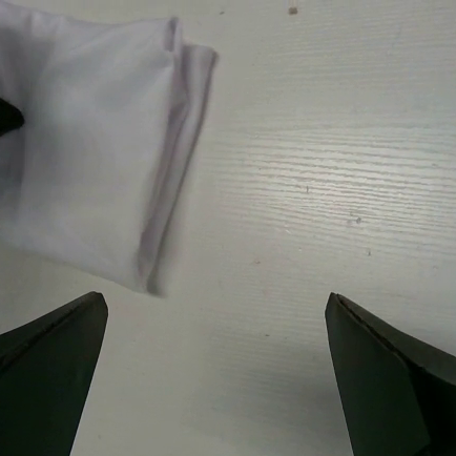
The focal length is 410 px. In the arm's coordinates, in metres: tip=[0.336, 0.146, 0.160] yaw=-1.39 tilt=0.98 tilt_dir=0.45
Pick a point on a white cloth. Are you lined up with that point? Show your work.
White cloth: pixel (77, 188)
Where the gripper would land, going straight down: (301, 292)
Offset right in the picture ≈ -0.191 m
Offset up in the picture ≈ 0.085 m
Picture right, in the arm's axes = (cos(yaw), sin(yaw)) = (cos(-1.39), sin(-1.39)) = (0.180, -0.984)
Picture up, in the arm's axes = (-sin(yaw), cos(yaw)) = (0.984, 0.180)
Move = offset right × picture right + offset up × picture up = -0.191 × (0.180, -0.984) + 0.085 × (0.984, 0.180) = (0.049, 0.203) m
New position = tip + move = (0.336, 0.146) + (0.049, 0.203) = (0.385, 0.349) m
Length of the move = √(0.049² + 0.203²) = 0.209 m
Lined up (within 0.02 m)? 0.209 ≥ 0.02, so no
